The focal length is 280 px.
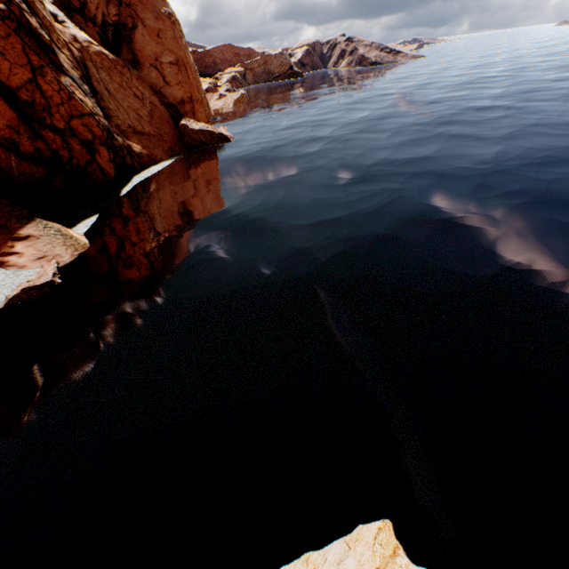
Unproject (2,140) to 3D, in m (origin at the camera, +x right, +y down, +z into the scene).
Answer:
(-17.67, -8.99, 17.81)

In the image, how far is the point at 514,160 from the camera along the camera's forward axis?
1902 cm

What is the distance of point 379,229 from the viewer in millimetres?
13953

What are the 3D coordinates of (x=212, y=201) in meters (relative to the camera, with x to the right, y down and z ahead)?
(-4.90, -5.62, 19.25)

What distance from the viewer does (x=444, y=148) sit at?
22.7m

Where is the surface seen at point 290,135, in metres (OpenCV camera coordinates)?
(0.64, -16.61, 31.73)

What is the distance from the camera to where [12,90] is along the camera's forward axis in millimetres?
17750

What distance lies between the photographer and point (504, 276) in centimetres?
1045

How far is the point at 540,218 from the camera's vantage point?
13.2m

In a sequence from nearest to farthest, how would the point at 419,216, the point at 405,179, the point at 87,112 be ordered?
the point at 419,216
the point at 405,179
the point at 87,112

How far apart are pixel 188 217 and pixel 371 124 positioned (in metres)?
25.3

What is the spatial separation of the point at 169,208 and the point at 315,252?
11.5 m

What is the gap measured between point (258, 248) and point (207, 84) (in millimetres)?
84476

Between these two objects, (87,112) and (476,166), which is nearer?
(476,166)

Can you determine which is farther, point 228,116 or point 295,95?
point 295,95

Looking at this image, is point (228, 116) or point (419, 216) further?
point (228, 116)

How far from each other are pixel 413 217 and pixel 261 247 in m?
7.92

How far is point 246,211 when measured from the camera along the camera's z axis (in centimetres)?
1736

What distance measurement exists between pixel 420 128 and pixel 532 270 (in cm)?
2343

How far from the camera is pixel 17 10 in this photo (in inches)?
715

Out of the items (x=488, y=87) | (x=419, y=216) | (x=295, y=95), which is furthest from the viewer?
(x=295, y=95)

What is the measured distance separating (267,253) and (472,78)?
61.9 m

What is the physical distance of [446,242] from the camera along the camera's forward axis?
1258cm
